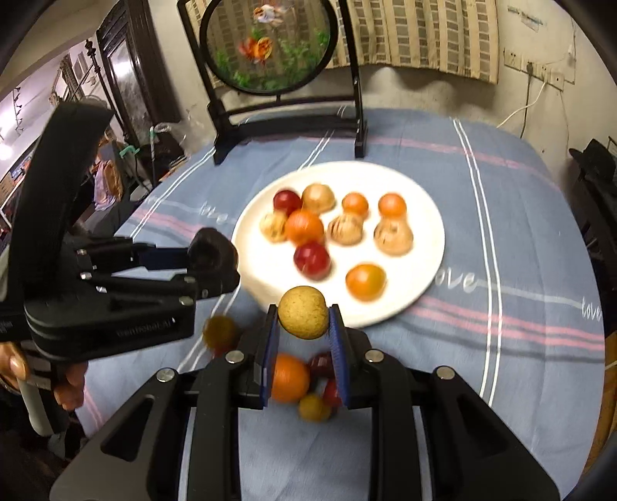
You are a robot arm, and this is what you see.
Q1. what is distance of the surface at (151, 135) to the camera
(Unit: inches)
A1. 48.5

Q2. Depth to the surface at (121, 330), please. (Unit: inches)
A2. 2.7

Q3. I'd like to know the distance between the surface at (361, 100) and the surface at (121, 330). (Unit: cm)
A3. 48.5

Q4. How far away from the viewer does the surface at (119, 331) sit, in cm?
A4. 6.8

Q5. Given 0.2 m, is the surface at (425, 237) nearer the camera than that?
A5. No.

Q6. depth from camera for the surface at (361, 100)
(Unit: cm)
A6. 38.1

